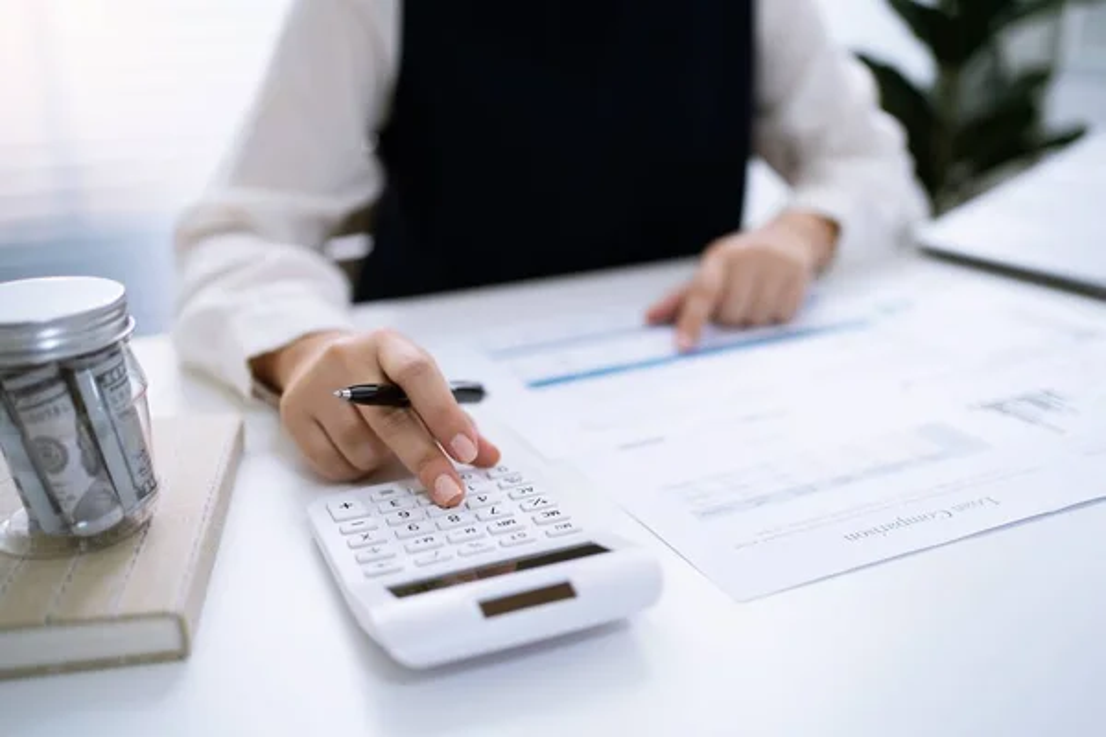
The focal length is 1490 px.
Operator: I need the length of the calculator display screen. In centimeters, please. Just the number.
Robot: 9.0
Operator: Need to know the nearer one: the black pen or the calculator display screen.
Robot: calculator display screen
